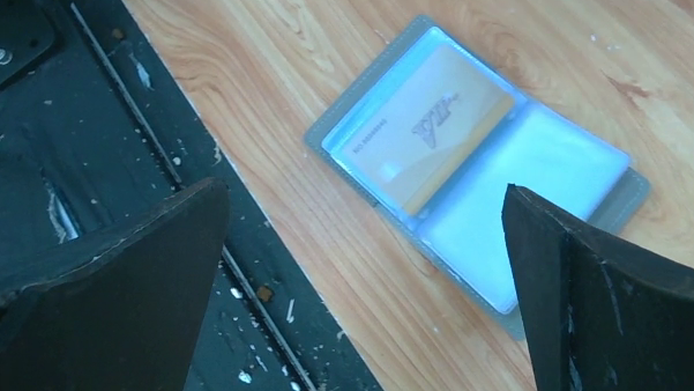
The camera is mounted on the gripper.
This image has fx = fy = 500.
Query: If the tan credit card stays put, must the gripper move to the right to align with it?
Result: Yep.
Query: Is it more than 230 millimetres in a straight line from the gripper's fingertips to the card holder located at 433,134?
Result: Nope.
